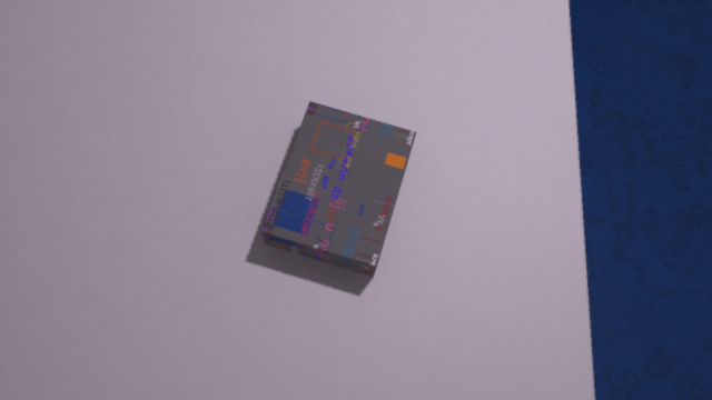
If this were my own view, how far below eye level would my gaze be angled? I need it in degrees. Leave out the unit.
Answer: 69
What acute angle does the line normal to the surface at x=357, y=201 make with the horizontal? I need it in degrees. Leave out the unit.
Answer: 90
